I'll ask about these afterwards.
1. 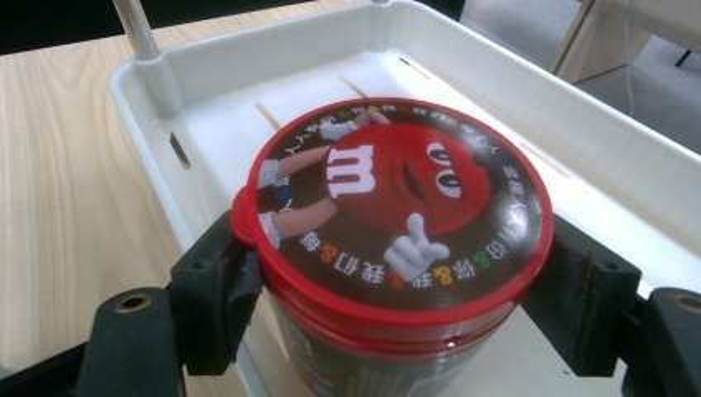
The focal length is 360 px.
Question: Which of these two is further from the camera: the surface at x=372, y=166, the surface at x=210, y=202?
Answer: the surface at x=210, y=202

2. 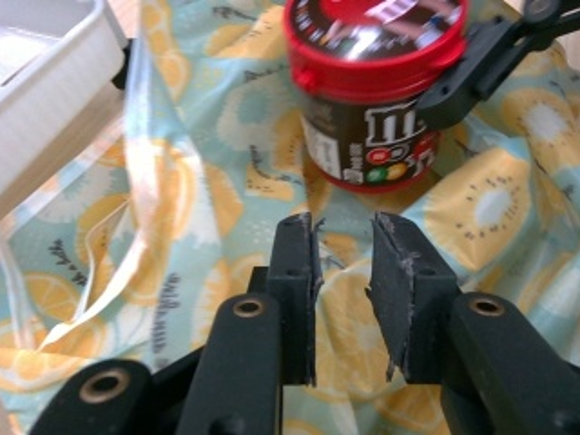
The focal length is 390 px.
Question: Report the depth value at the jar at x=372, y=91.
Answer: roughly 0.133 m

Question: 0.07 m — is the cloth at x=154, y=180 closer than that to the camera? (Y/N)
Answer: N

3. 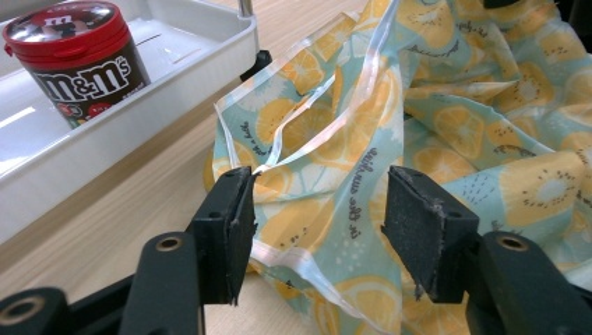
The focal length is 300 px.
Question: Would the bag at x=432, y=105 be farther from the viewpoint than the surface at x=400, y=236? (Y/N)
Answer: Y

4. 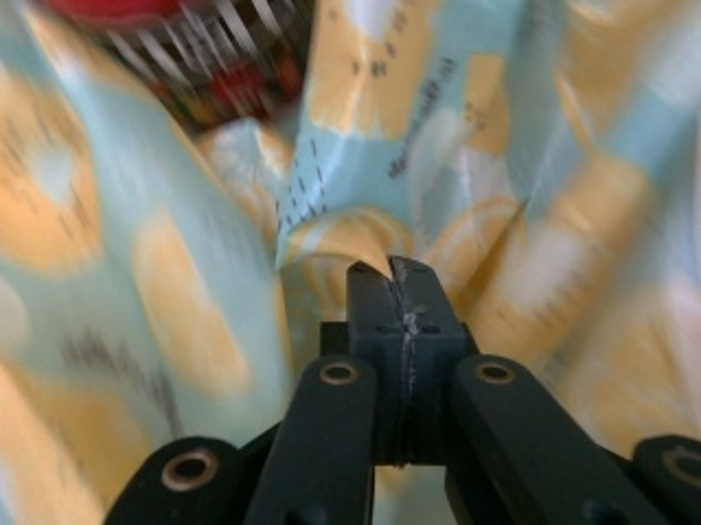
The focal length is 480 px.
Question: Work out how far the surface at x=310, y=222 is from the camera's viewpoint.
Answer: roughly 0.112 m

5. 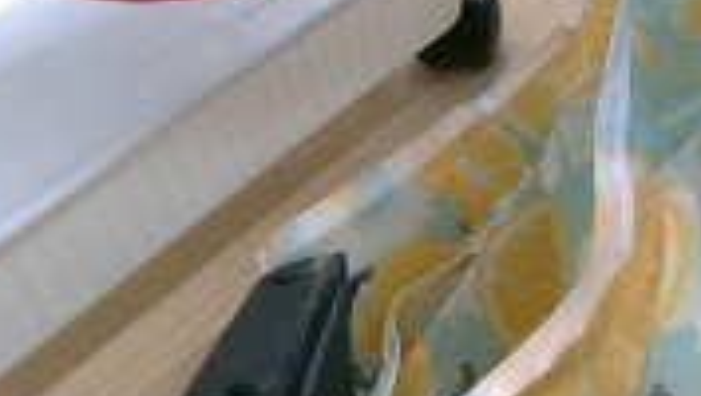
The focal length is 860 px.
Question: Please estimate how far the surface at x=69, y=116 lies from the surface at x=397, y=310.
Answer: roughly 0.161 m

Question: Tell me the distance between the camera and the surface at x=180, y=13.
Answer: roughly 0.347 m

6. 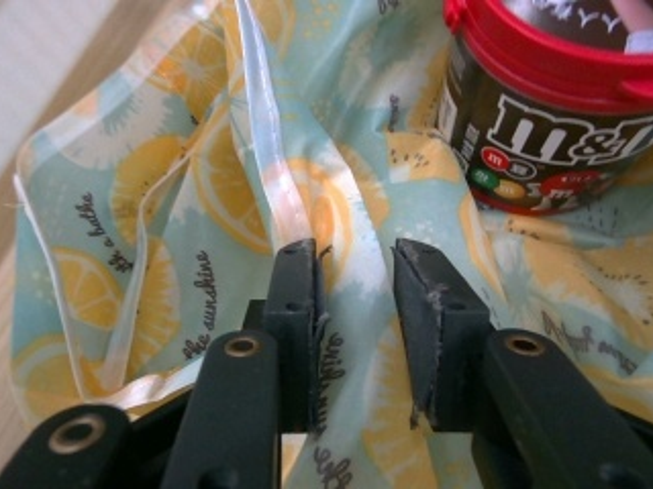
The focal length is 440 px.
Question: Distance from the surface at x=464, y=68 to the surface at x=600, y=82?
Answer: roughly 0.033 m

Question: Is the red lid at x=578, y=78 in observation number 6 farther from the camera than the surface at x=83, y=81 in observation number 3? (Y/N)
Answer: N

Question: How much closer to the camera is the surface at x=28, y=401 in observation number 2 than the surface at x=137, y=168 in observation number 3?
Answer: 0.125 m

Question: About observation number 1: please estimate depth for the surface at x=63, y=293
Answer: roughly 0.185 m

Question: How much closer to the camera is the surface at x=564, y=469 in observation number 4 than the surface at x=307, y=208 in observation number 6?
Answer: 0.043 m

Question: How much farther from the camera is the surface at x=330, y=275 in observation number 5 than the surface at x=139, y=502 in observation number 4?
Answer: 0.046 m

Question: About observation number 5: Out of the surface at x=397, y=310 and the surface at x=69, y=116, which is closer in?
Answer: the surface at x=397, y=310

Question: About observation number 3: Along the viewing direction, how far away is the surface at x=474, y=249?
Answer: roughly 0.073 m

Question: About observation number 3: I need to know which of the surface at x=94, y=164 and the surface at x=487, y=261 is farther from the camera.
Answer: the surface at x=94, y=164

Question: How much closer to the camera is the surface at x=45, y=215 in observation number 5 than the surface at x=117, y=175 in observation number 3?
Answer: 0.037 m

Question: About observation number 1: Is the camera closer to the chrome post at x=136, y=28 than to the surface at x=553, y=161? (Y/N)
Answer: Y

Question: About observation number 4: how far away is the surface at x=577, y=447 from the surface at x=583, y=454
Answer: roughly 0.001 m

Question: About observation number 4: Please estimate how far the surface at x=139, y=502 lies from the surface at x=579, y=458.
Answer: roughly 0.051 m

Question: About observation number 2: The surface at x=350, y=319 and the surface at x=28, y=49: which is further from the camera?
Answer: the surface at x=28, y=49

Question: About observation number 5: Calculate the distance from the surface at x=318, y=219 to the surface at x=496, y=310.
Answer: roughly 0.051 m

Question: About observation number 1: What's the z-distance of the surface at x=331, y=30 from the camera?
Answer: roughly 0.253 m

